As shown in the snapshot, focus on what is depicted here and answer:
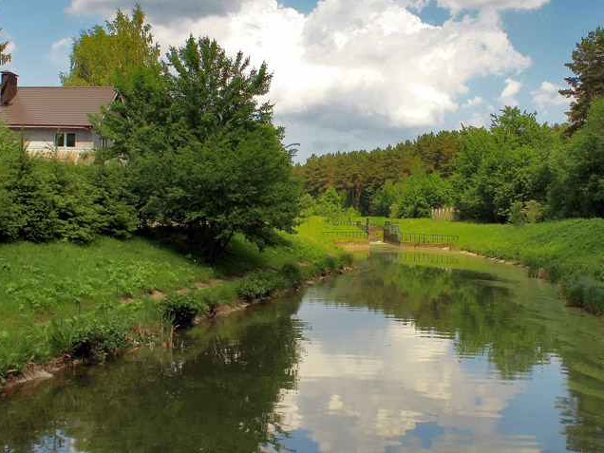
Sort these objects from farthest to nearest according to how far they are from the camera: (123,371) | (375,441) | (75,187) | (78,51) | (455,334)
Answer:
(78,51) > (75,187) > (455,334) > (123,371) > (375,441)

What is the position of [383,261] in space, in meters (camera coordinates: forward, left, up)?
(42.19, -5.75, -2.48)

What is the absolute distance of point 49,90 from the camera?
3845 cm

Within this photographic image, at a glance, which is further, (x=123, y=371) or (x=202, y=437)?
(x=123, y=371)

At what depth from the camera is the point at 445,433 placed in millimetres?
8867

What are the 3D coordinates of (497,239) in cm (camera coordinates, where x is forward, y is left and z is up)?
(4793, -1592, -109)

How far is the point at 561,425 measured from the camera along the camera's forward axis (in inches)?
360

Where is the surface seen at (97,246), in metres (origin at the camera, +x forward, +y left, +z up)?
(19.55, 6.37, -0.62)

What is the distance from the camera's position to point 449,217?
72.6 m

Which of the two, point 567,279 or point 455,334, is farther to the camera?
point 567,279

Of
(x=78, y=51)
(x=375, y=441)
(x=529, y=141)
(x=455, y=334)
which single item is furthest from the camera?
(x=529, y=141)

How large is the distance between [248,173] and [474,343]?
10706mm

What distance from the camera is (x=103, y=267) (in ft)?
57.9

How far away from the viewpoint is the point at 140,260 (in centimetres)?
1963

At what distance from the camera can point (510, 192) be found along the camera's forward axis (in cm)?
5696

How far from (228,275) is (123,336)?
10.3 m

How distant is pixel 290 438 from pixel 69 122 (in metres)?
30.6

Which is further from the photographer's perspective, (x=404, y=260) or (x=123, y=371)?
(x=404, y=260)

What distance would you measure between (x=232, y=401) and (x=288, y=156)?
15.7 meters

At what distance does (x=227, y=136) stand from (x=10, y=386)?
48.0 feet

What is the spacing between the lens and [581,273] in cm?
2380

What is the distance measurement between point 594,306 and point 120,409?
14973mm

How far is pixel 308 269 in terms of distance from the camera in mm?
28882
